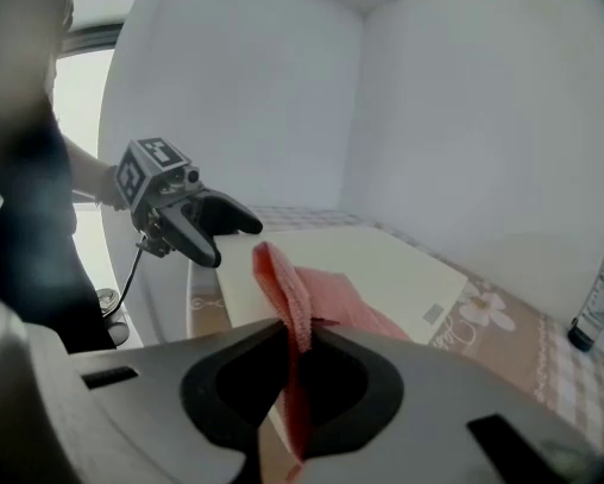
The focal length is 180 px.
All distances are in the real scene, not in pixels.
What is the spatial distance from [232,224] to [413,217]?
60.2 centimetres

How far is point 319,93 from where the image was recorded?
67.7 centimetres

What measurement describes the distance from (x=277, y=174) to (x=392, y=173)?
19.14 inches

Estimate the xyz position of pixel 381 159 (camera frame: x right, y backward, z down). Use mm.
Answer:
(338, -680, -342)

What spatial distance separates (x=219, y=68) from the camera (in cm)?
47.1

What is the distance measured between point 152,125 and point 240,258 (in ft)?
2.313

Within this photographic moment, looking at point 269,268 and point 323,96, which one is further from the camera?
point 323,96

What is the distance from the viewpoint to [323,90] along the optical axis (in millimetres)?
679

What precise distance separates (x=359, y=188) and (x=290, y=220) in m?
0.414

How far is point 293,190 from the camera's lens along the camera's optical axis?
0.818 meters

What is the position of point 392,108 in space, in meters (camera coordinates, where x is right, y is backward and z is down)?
(0.381, -0.582, -0.539)

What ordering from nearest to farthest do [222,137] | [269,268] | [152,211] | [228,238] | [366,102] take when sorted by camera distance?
[269,268]
[152,211]
[228,238]
[222,137]
[366,102]

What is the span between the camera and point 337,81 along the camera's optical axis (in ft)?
2.231

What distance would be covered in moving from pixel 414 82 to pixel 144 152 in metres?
0.859

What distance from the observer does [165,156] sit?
0.598 feet

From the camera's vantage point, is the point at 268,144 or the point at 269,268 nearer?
the point at 269,268

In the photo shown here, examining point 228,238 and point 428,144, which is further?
point 428,144

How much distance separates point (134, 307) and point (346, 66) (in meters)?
1.568

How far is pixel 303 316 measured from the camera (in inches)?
3.84

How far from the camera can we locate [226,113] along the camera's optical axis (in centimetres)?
56.7

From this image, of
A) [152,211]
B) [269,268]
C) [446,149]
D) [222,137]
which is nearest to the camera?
[269,268]

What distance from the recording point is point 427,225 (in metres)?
0.538

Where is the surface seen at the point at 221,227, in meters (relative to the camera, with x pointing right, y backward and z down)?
(-0.126, -0.265, -0.021)
